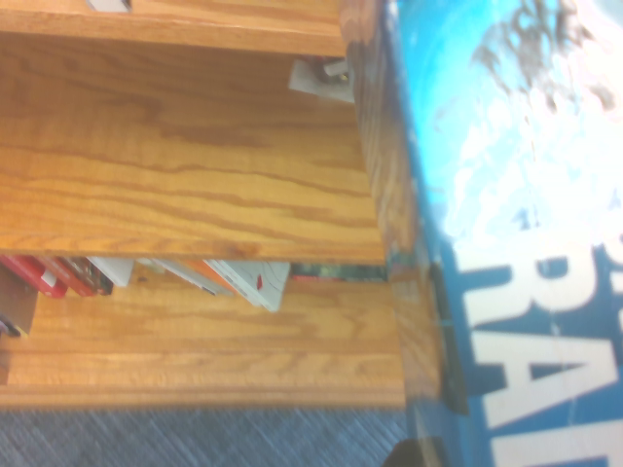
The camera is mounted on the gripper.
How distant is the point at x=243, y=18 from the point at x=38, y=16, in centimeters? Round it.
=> 12 centimeters
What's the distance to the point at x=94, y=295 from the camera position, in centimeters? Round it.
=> 100 centimeters
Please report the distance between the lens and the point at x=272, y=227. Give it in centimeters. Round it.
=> 69 centimeters
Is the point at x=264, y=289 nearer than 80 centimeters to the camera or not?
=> no
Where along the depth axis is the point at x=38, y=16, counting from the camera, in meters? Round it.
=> 0.35 meters
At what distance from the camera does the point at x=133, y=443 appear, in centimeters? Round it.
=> 100 centimeters
